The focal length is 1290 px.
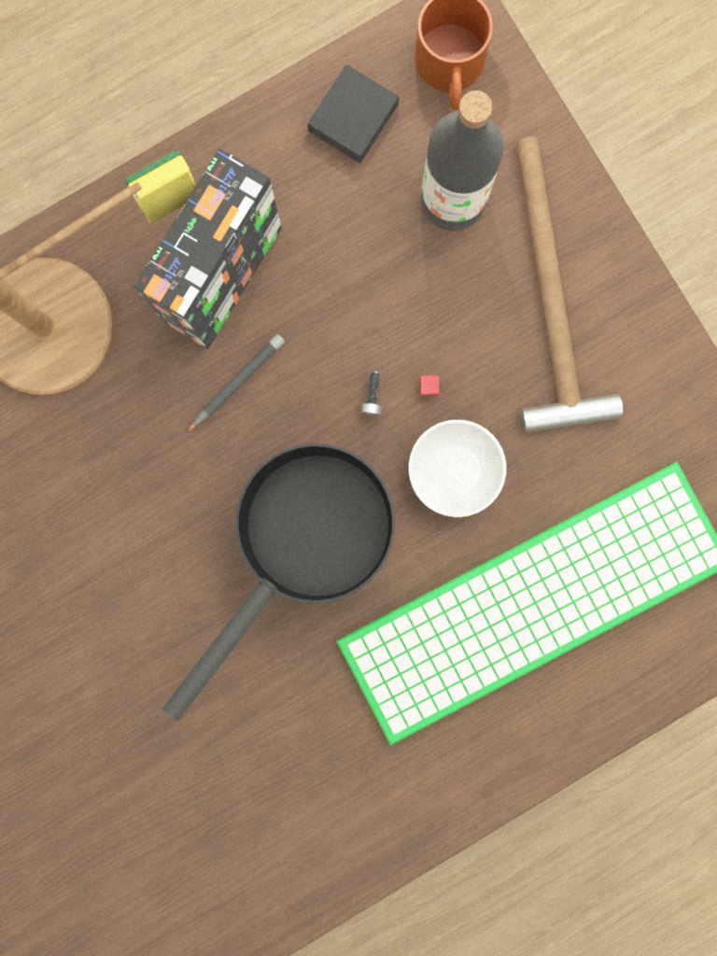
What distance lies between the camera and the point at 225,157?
4.237 feet

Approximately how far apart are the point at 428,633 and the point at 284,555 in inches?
7.27

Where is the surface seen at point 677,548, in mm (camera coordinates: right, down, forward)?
(358, 79, 1449)

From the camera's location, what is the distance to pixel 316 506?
4.802 ft

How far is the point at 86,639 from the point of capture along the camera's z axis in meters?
1.459

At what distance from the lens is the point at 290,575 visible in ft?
4.785

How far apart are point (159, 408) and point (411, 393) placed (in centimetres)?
28.9

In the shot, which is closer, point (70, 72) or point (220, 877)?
point (220, 877)

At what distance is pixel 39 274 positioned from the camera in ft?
4.831

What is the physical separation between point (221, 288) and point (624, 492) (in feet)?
1.645

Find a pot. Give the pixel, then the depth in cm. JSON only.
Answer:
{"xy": [301, 541], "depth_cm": 146.1}

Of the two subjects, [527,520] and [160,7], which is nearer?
[527,520]

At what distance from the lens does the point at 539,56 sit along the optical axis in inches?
96.29

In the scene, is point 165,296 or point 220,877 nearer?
point 165,296

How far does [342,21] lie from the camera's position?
245.2cm

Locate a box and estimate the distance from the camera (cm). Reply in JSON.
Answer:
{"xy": [353, 114], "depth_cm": 147.0}

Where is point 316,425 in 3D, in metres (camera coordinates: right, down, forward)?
(-0.047, -0.060, 1.474)

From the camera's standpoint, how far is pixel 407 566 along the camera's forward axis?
1463 millimetres

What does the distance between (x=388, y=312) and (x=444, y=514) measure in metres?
0.245
